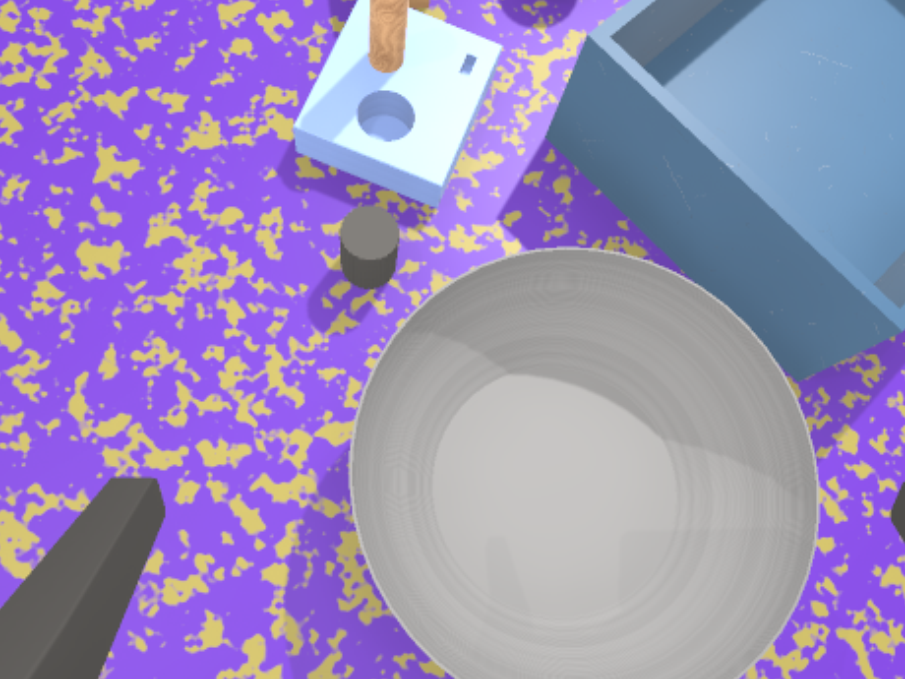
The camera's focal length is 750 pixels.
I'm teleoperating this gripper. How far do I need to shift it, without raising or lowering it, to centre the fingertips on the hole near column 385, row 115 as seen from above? approx. 0.20 m
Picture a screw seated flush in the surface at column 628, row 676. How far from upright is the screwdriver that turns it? approx. 55 degrees
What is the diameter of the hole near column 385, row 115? approx. 0.03 m
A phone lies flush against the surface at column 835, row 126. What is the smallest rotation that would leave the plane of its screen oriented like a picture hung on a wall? approx. 90 degrees
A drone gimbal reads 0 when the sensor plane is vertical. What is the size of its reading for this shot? approx. 70 degrees
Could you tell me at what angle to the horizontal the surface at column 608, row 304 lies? approx. 55 degrees
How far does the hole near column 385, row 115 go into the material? approx. 0.02 m
